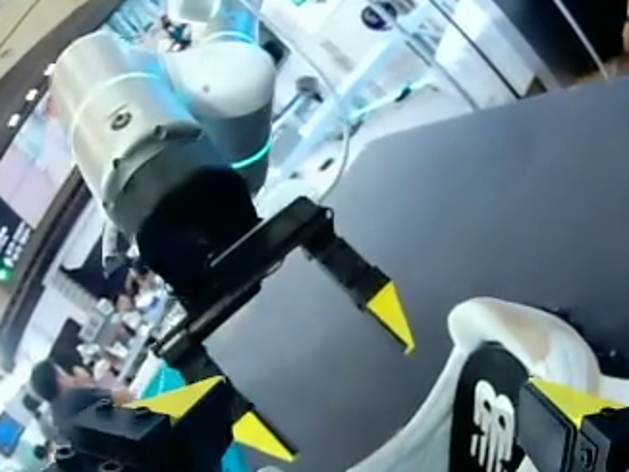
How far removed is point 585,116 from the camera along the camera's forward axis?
36.7cm

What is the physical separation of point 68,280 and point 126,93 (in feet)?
21.274

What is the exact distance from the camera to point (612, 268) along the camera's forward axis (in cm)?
23.9

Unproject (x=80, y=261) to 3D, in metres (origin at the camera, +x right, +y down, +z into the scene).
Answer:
(-3.700, 0.392, 5.644)

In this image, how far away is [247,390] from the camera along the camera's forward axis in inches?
25.91

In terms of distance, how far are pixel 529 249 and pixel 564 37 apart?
1.911 metres

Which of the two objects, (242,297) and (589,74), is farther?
(589,74)

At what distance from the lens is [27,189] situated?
5.319 meters

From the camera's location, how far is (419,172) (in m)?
0.651

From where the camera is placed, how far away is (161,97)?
285 millimetres

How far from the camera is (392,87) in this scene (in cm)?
445.8

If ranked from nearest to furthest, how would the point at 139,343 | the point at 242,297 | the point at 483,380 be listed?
the point at 483,380 < the point at 242,297 < the point at 139,343

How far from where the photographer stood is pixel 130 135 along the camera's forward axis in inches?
9.72

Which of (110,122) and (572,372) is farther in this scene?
(110,122)

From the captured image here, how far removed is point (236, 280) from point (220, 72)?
202mm

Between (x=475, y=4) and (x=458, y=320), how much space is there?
2146 mm

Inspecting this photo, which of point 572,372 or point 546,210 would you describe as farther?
point 546,210

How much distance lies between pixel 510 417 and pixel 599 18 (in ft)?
6.950

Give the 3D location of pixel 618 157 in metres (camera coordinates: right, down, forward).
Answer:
(0.274, -0.073, 0.292)

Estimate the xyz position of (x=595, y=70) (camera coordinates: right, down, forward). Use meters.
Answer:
(1.434, -0.883, 1.633)

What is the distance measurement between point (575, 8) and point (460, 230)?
1867 mm

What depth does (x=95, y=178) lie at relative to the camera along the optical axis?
0.255 meters

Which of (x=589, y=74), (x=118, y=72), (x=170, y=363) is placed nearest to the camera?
(x=170, y=363)
